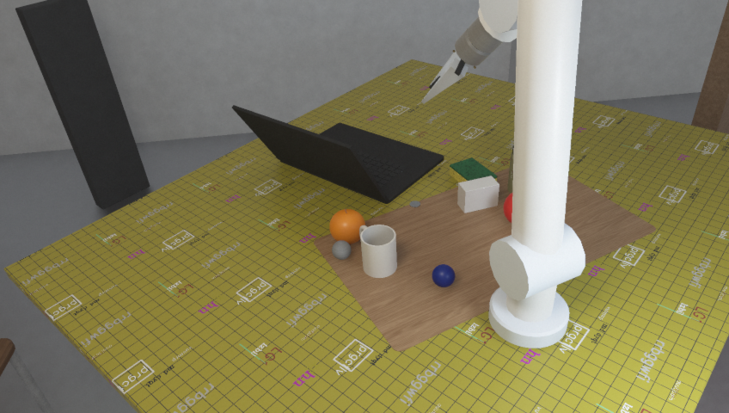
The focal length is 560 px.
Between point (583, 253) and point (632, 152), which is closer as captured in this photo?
point (583, 253)

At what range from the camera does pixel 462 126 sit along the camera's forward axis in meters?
1.57

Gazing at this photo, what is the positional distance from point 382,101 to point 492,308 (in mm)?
951

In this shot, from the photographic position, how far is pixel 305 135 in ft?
3.84

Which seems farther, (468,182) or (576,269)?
(468,182)

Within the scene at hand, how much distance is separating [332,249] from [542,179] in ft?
1.56

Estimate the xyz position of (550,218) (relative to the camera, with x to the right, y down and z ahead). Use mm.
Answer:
(268, 18, 805)

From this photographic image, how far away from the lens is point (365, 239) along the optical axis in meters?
1.09

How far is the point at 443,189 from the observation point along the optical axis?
131.2 cm

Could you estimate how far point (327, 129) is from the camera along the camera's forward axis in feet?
5.17

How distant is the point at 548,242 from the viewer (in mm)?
824

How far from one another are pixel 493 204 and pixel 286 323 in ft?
1.75

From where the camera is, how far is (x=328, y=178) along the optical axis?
4.457 feet

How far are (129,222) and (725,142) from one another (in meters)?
1.47

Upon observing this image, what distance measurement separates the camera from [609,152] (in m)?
1.40

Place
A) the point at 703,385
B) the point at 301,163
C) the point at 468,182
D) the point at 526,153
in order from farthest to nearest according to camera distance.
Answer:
the point at 301,163 → the point at 468,182 → the point at 703,385 → the point at 526,153

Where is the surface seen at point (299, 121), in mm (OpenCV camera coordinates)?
(-192, -251, 1657)
